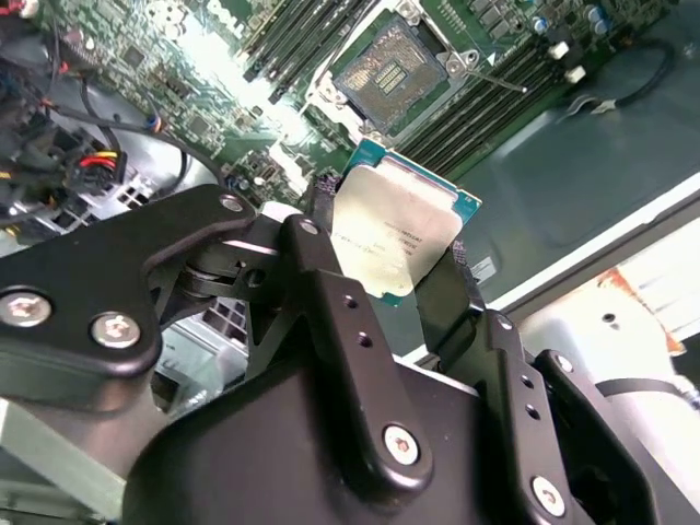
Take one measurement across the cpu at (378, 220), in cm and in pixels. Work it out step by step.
Physical span ≈ 4.3 cm
Opposite edges: (335, 196), (441, 255)
Apparent span = √((441 − 335)² + (255 − 196)²) = 121 px
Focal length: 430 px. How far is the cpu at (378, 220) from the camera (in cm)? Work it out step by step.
Depth = focal length × physical span ÷ apparent span = 430 × 4.3 ÷ 121 = 15.3 cm
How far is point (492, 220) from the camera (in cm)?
27.0
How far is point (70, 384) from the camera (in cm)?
5.7
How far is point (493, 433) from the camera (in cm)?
8.2
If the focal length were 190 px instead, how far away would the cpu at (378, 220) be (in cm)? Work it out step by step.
Depth = focal length × physical span ÷ apparent span = 190 × 4.3 ÷ 121 = 6.8 cm
